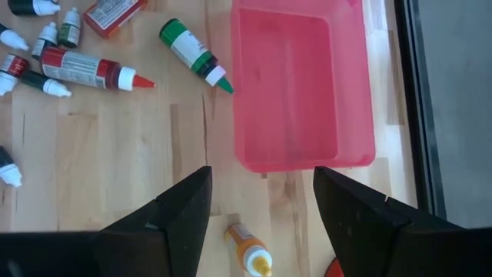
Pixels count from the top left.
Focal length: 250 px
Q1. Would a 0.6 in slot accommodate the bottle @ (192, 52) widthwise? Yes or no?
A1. no

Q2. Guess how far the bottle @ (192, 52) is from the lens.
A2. Depth: 31.8 cm.

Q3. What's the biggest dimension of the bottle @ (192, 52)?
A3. Around 12.0 cm long.

